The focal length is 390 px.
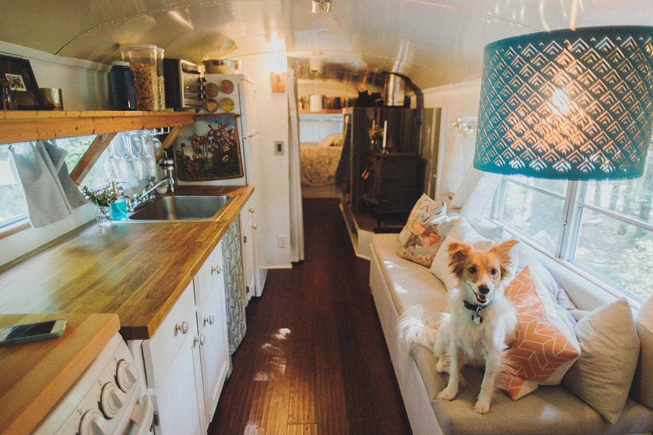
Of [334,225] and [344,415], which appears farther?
[334,225]

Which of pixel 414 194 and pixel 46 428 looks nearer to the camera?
pixel 46 428

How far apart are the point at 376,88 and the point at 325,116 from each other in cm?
206

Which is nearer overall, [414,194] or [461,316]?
[461,316]

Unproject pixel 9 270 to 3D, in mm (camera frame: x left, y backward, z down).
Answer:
(1204, -1465, 202)

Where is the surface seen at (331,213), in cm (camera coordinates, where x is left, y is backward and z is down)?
(-8, -600, -6)

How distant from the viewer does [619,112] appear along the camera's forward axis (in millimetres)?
660

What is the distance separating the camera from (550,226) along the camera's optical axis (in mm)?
2439

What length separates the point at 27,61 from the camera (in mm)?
1295

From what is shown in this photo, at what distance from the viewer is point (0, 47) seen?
132 centimetres

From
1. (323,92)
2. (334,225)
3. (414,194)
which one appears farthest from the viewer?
(323,92)

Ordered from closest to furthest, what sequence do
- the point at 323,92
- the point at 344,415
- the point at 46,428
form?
the point at 46,428 → the point at 344,415 → the point at 323,92

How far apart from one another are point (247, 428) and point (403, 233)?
169cm

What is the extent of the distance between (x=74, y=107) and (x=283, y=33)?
5.27ft

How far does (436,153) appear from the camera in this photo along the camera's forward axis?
12.6ft

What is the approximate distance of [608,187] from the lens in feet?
6.28

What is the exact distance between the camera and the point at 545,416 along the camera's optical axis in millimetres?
1335

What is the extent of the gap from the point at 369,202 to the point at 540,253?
7.85 ft

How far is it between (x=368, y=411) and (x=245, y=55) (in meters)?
2.98

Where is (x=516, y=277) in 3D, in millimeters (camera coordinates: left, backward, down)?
(-876, -1775, 274)

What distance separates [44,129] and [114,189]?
0.92 metres

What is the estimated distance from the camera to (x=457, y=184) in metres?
3.28

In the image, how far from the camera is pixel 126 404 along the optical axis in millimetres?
996
